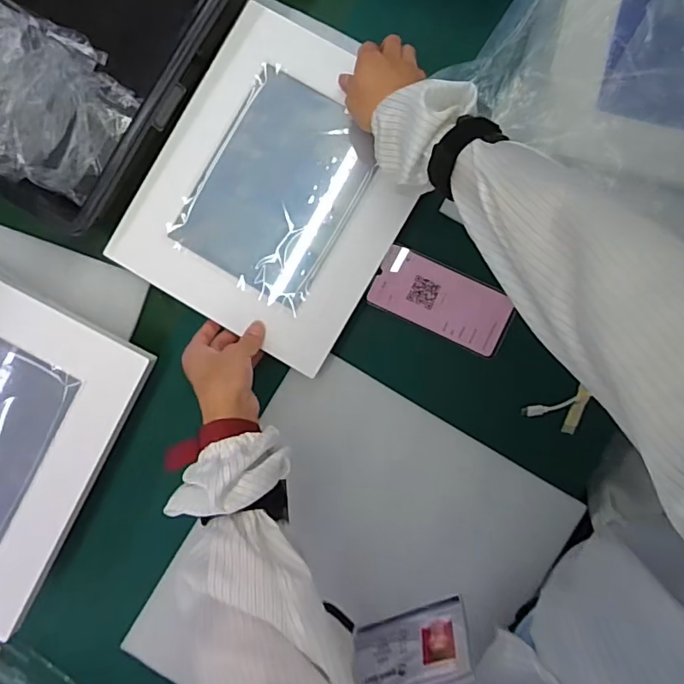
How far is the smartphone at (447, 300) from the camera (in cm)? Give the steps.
Edge pixels: (377, 270), (504, 331)
Real size parallel to the image plane ≈ 14.4 cm
Size in the image = √((504 - 377)² + (331 - 270)²) = 141 px
Focal length ≈ 520 px
Distance from the camera = focal length · real size / size in the image = 520 · 14.4 / 141 = 53.1 cm
